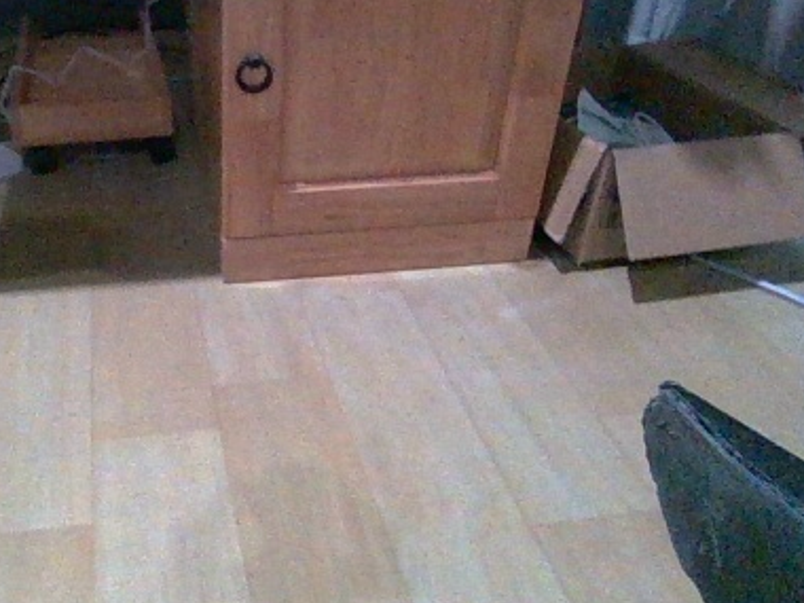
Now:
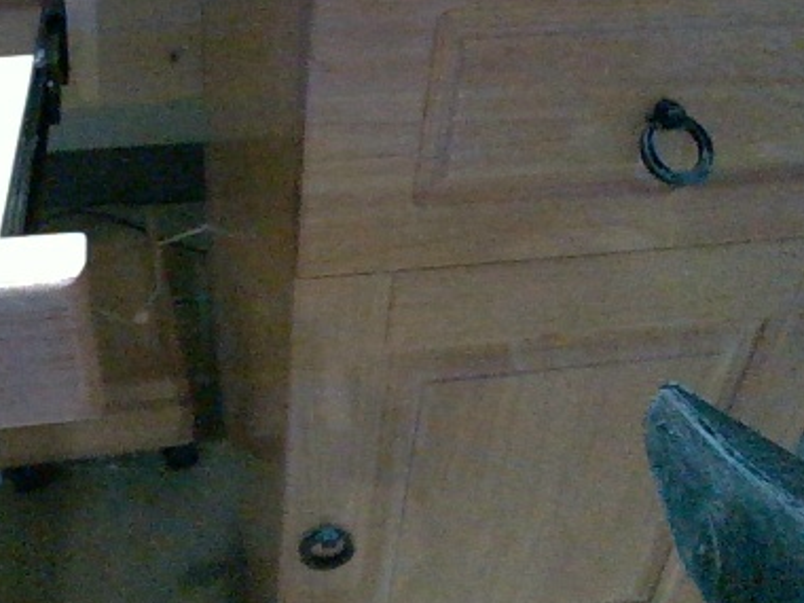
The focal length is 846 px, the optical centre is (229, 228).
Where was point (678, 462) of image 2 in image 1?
on the gripper
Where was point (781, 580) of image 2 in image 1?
on the gripper
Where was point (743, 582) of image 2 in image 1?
on the gripper
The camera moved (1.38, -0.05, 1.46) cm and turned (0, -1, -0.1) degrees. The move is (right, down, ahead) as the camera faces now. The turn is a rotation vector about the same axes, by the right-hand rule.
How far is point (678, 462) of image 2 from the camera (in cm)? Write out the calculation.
Match in image 1: it moves with the camera, so can't triangulate
Depth by eye ≈ 9.6 cm
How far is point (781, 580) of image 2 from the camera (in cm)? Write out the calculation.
Match in image 1: it moves with the camera, so can't triangulate
Depth by eye ≈ 8.0 cm
